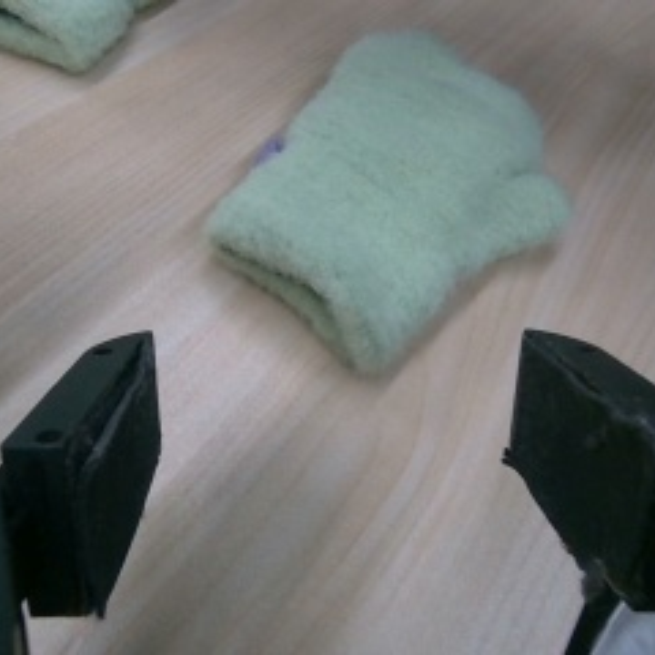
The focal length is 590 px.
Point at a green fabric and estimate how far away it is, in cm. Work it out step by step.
Location: (402, 195)
Endpoints: (299, 116), (478, 268)
Size in pixels = √((478 − 299)² + (268 − 116)²) = 235 px
True size ≈ 6.8 cm
Distance from the camera = focal length × true size / size in pixels = 590 × 6.8 / 235 = 17.1 cm
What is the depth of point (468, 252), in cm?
16.0
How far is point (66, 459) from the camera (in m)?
0.065
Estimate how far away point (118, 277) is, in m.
0.151
